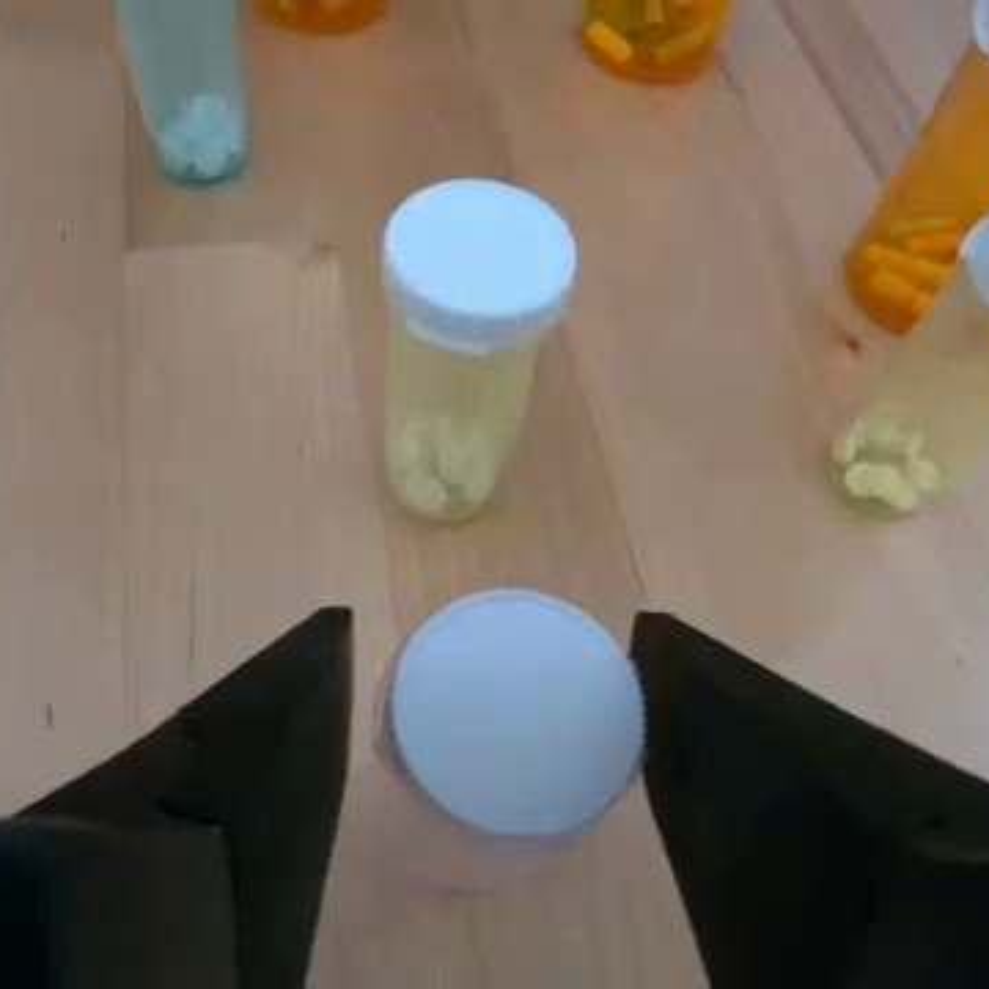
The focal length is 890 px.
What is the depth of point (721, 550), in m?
0.171
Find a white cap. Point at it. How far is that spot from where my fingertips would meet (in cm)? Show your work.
Where the fingertips would meet: pixel (497, 658), depth ≈ 11.0 cm
White cap: pixel (512, 699), depth ≈ 9.3 cm
Forward = object depth - fingertip depth = 9.3 - 11.0 = -1.7 cm
Right of the fingertips ≈ 0.0 cm
Down from the fingertips ≈ 0.1 cm
Total distance = √(forward² + right² + down²) = √((-1.7)² + 0.0² + 0.1²) = 1.7 cm
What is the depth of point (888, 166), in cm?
23.0
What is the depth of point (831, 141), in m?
0.234
